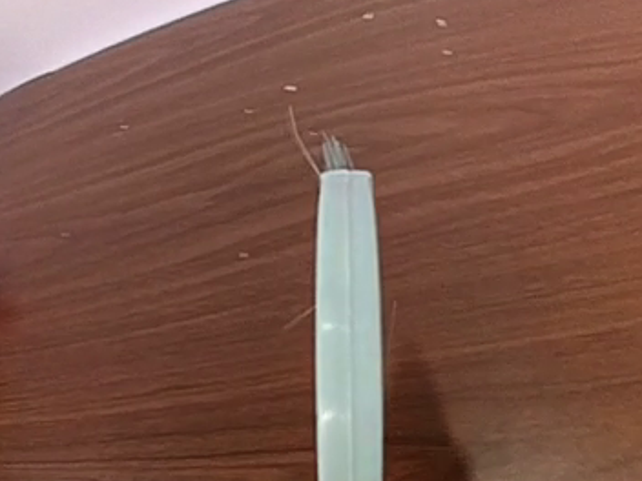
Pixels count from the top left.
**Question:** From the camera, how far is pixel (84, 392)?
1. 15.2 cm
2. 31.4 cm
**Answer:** 2.

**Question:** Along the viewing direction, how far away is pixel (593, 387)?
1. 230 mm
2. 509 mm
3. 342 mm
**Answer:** 1.

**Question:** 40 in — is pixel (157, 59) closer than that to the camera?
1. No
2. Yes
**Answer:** 2.

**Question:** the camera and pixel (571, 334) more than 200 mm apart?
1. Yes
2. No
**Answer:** 1.

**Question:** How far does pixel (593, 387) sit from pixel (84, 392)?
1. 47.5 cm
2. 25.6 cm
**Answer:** 2.

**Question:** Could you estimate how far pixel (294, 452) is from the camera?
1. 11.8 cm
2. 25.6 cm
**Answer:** 2.

